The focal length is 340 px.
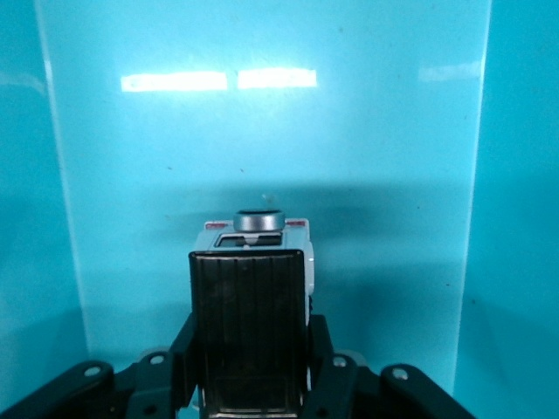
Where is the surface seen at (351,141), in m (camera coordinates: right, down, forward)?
(0.037, -0.036, 0.177)

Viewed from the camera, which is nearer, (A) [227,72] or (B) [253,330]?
(B) [253,330]

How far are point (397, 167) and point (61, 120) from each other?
176 millimetres

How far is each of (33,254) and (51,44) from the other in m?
0.103

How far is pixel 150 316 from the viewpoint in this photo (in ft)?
0.636

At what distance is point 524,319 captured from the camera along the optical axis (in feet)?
0.493

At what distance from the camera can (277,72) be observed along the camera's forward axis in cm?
16.9

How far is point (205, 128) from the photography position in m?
0.174

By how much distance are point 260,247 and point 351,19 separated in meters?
0.122

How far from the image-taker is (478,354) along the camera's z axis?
7.19 inches

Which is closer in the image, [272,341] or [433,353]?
[272,341]

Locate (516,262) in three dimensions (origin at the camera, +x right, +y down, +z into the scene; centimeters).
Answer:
(10.8, 2.4, 15.4)

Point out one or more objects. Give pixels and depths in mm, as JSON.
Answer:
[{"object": "boxy white jeep", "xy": [254, 261], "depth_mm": 123}]

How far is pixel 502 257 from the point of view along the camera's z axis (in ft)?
0.536

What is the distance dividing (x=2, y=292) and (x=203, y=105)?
0.401 feet

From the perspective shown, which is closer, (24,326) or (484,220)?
(24,326)

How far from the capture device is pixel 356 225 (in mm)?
186

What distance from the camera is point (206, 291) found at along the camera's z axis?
0.125 metres
